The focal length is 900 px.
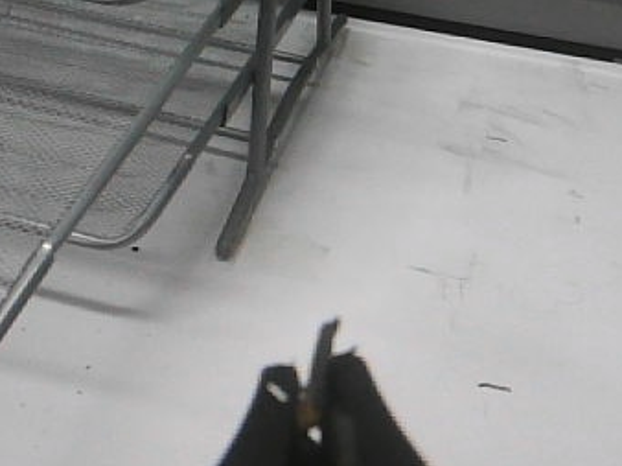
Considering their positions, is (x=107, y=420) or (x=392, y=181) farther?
(x=392, y=181)

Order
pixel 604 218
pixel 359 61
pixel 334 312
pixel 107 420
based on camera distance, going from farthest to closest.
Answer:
pixel 359 61, pixel 604 218, pixel 334 312, pixel 107 420

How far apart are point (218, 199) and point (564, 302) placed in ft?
0.663

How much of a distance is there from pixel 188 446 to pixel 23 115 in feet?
0.850

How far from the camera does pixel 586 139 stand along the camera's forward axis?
2.006 ft

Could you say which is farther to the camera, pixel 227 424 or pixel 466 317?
pixel 466 317

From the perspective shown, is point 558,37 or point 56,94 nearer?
point 56,94

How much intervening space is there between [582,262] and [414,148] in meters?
0.132

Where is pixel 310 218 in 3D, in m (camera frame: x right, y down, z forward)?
(-0.001, -0.009, 0.525)

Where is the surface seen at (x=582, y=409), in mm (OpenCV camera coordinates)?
(127, 83, 434)

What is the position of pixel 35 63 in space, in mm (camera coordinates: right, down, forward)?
(-183, -113, 598)

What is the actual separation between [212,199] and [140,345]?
118mm

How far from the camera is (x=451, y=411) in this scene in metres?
0.427

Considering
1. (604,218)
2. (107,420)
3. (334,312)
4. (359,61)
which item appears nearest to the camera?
(107,420)

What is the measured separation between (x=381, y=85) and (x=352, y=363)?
0.544m

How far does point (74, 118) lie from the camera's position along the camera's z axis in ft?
1.821

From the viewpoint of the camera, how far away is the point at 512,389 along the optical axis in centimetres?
44.0

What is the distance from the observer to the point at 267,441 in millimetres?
92

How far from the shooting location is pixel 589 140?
610 mm

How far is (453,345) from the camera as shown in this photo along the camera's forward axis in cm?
45.9

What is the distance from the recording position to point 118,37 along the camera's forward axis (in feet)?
2.082

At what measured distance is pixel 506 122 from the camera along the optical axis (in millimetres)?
617

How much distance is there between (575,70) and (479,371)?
12.61 inches
